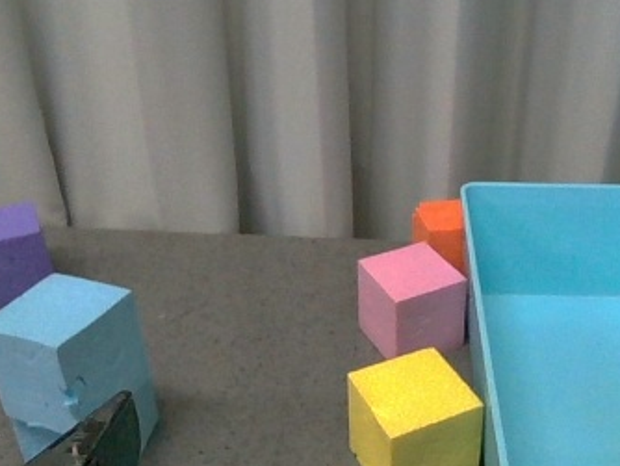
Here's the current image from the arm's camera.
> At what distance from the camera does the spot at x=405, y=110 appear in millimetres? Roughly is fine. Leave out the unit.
689
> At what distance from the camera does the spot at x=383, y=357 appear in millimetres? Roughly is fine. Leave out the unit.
550
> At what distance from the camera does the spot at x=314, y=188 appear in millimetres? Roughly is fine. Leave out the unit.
700
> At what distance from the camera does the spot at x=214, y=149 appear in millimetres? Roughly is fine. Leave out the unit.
698
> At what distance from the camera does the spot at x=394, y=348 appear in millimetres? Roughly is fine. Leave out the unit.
530
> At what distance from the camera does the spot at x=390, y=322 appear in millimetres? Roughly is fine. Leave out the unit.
522
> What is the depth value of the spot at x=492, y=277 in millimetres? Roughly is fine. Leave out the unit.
605
